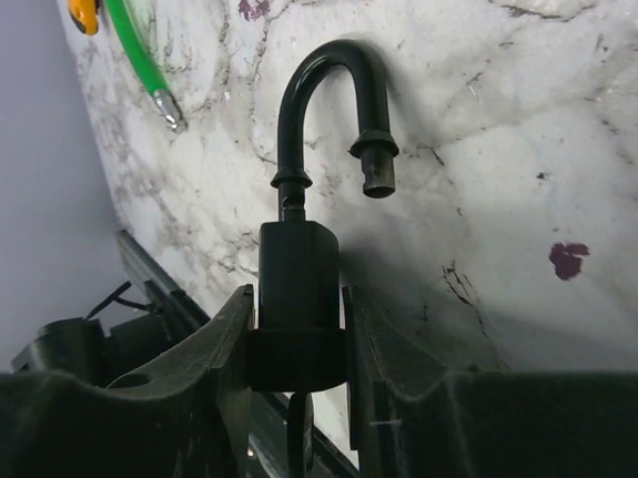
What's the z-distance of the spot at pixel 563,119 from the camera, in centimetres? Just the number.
8.5
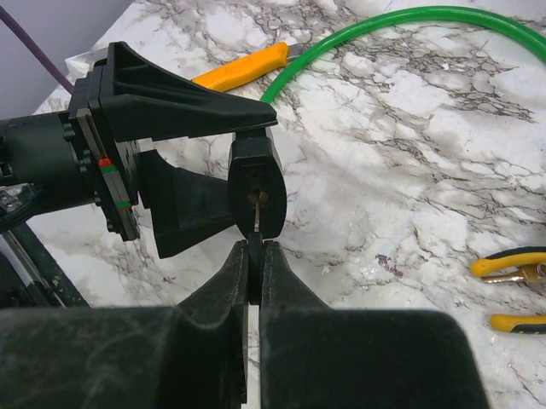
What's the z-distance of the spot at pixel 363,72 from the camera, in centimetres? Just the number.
34.0
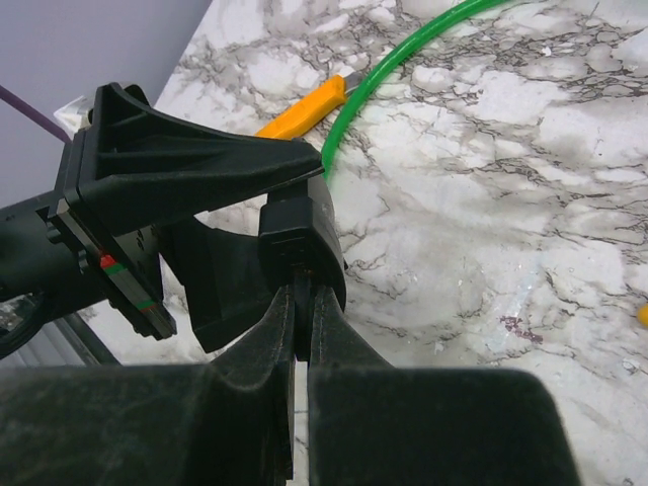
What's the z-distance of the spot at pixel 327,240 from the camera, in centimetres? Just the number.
14.2
